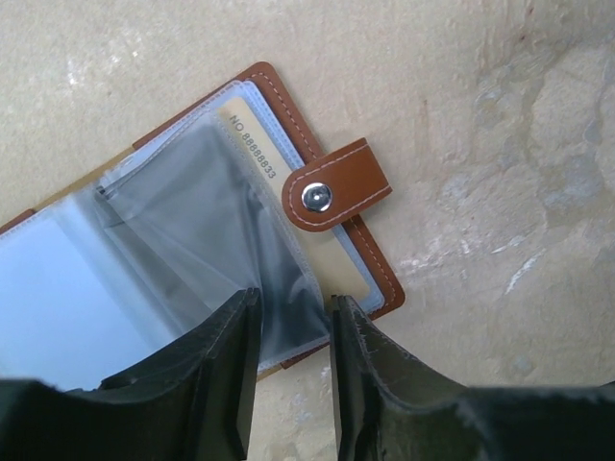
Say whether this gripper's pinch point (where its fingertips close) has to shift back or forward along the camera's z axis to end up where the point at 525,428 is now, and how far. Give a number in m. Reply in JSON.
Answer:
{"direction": "back", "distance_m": 0.118}

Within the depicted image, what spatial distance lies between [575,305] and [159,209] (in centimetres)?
16.7

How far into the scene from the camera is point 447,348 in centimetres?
16.7

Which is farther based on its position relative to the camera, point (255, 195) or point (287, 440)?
point (287, 440)

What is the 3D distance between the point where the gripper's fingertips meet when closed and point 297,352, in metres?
0.028

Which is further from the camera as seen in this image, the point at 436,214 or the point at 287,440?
the point at 287,440

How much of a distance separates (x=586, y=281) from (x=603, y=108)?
0.219ft

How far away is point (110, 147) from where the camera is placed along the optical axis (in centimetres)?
15.4

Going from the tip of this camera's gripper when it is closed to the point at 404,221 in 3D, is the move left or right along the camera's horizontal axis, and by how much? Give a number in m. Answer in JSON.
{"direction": "right", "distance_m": 0.041}

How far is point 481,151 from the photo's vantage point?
0.151 meters

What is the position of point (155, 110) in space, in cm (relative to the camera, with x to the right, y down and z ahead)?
(-5.5, -4.3, 15.1)

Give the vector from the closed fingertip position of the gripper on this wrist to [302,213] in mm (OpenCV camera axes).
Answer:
(2, -31, -5)

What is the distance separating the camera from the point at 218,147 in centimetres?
14.6

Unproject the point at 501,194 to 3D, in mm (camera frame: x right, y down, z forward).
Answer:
(73, -14, 154)

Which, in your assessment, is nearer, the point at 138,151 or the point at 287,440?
the point at 138,151

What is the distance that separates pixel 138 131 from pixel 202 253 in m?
0.050

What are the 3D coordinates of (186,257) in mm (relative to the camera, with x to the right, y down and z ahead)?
(-45, 10, 156)

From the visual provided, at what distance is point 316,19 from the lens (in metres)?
0.144

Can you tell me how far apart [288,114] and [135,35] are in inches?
2.39

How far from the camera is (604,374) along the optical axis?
168mm

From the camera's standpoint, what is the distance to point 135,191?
0.151 m

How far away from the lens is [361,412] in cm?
8.5

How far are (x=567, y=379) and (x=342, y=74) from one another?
155 millimetres

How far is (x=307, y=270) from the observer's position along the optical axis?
154 mm
